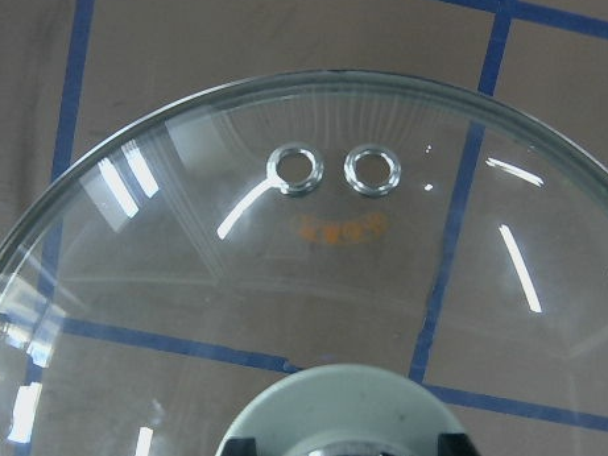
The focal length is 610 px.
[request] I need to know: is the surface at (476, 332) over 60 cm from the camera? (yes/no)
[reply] No
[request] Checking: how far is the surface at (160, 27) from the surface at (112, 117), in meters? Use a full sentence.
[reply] The surface at (160, 27) and the surface at (112, 117) are 0.059 m apart.
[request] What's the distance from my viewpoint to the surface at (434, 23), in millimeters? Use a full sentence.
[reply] Relative to the camera, the surface at (434, 23) sits at a depth of 355 mm.
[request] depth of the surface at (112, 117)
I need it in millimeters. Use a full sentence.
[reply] The estimated depth of the surface at (112, 117) from the camera is 356 mm.
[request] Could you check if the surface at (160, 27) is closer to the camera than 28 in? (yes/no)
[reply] Yes
